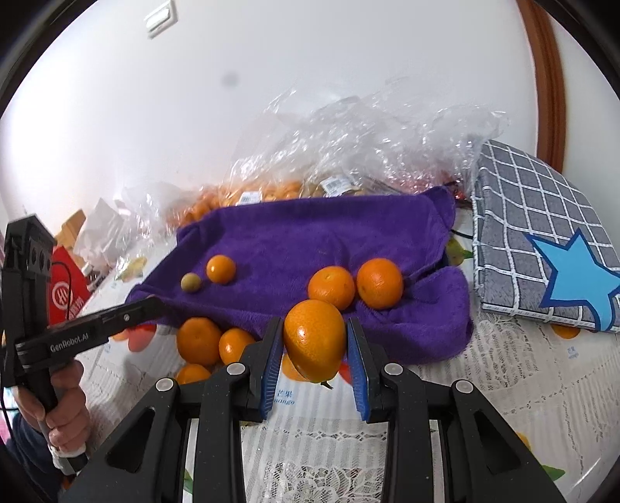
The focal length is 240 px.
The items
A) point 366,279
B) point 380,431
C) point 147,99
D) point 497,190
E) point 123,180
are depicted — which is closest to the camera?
point 380,431

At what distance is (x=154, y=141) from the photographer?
45.3 cm

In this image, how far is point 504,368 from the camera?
12.0 centimetres

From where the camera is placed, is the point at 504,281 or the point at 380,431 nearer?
the point at 380,431

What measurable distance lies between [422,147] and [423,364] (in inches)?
10.87

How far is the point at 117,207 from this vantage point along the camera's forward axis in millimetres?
574

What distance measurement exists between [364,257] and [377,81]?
1.116 feet

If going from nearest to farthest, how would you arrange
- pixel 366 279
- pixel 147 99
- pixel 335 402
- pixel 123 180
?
1. pixel 335 402
2. pixel 366 279
3. pixel 147 99
4. pixel 123 180

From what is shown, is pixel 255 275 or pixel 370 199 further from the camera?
pixel 370 199

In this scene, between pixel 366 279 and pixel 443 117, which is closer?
pixel 366 279

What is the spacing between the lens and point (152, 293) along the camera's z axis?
0.776ft

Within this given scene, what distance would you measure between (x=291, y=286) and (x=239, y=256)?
0.101 m

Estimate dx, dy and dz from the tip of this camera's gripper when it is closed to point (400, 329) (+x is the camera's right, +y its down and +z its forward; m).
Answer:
(0.053, 0.005, 0.008)

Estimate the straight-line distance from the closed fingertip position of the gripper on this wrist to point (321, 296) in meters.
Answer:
0.061

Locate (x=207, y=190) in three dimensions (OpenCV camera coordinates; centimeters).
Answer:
(-22.6, -15.6, 46.1)

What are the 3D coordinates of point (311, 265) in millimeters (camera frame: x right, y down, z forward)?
(-2, 3, 257)

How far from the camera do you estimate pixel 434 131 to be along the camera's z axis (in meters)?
0.251

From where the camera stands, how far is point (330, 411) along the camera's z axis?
0.138 metres

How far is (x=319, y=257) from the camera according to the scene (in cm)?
26.6

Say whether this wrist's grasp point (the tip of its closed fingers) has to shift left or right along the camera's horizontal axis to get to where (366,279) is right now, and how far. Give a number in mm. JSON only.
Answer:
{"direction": "right", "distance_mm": 40}

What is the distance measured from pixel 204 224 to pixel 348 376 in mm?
300

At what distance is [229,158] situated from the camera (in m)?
0.466

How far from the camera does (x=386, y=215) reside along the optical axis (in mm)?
287

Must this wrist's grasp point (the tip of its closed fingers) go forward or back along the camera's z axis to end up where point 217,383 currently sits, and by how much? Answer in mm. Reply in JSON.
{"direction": "back", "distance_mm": 61}

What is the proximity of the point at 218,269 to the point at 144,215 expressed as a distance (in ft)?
0.925

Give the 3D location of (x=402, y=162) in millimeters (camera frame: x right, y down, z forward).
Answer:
(133, -152, 320)

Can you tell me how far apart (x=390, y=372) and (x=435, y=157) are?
0.302 meters
